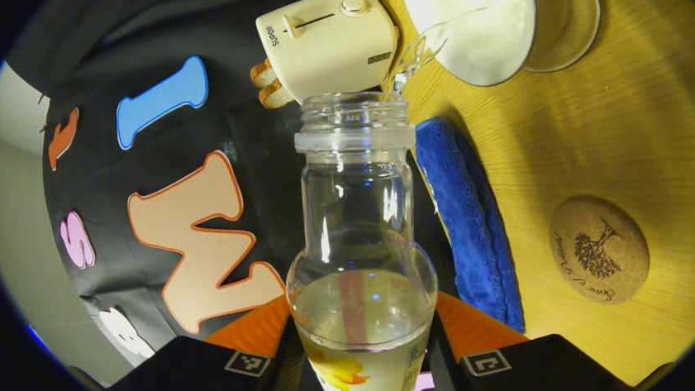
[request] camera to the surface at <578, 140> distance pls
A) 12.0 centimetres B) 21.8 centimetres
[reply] A)
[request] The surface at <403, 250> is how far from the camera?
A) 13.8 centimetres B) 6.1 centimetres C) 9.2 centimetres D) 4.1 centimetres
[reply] C)
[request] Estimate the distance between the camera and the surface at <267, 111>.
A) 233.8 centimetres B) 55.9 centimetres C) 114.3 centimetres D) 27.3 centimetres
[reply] B)
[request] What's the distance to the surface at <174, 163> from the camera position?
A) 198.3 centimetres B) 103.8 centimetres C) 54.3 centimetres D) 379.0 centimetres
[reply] C)
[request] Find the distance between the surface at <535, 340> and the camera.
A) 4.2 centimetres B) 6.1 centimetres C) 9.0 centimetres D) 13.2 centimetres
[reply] B)
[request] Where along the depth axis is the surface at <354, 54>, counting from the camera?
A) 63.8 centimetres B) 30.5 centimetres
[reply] B)
